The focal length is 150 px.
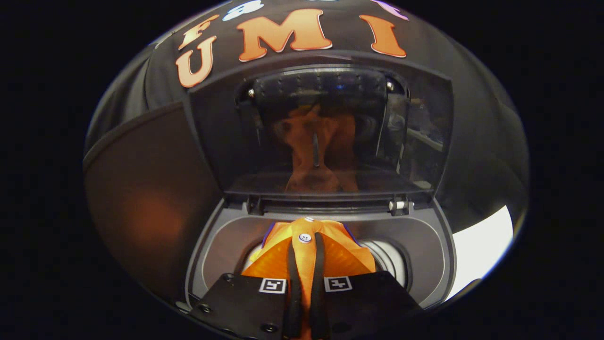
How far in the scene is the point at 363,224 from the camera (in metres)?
0.20

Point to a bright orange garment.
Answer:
[307, 255]

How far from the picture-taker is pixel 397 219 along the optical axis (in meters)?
0.19

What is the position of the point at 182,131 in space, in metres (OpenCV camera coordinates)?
(-0.214, -0.082, 0.187)

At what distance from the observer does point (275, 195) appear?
236mm

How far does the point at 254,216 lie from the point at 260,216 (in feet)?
0.04

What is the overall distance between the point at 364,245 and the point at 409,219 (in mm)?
95

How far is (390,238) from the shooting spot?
212 millimetres

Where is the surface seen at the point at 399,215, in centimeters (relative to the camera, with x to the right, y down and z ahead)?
(13.9, 7.3, 18.7)

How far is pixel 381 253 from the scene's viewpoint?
0.21 m

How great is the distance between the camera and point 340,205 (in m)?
0.22

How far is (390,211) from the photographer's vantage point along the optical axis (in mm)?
197

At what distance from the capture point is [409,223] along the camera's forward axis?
0.18m

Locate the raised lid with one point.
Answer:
[325,132]
